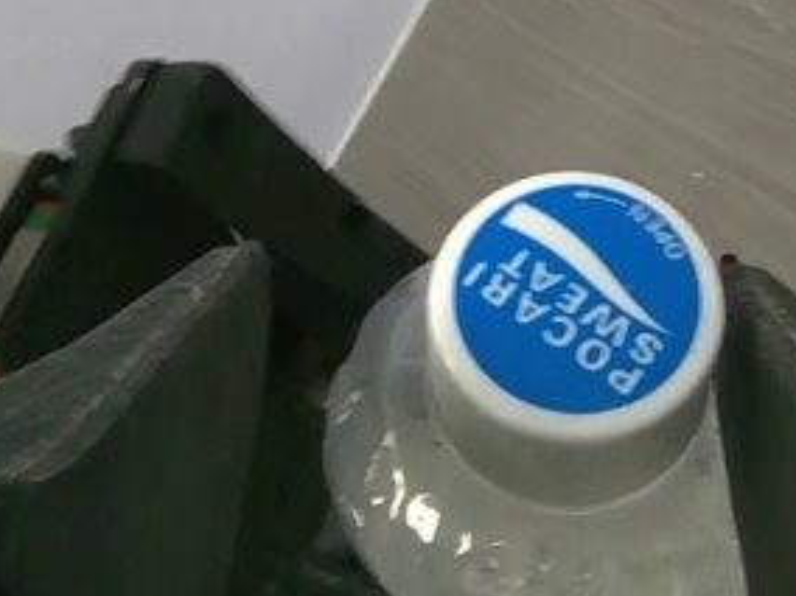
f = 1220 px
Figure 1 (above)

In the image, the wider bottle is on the right.
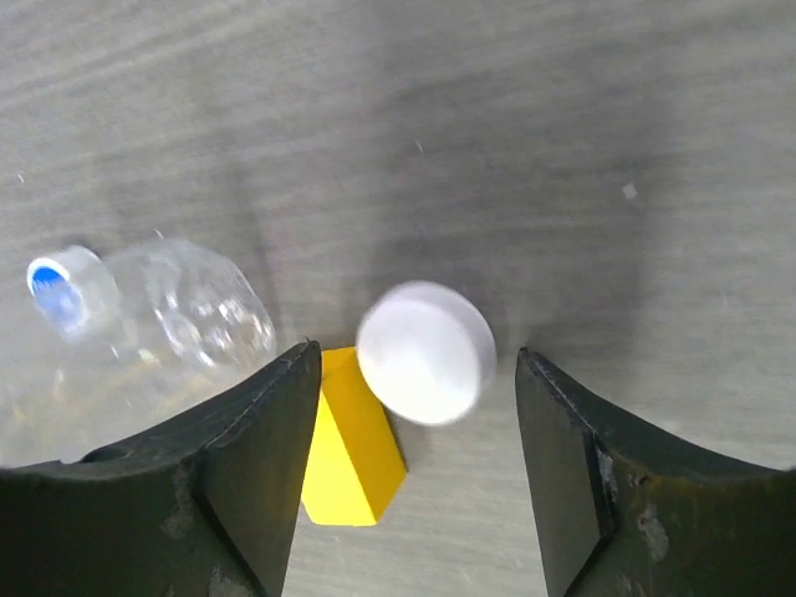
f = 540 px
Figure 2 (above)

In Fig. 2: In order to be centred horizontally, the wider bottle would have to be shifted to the right.
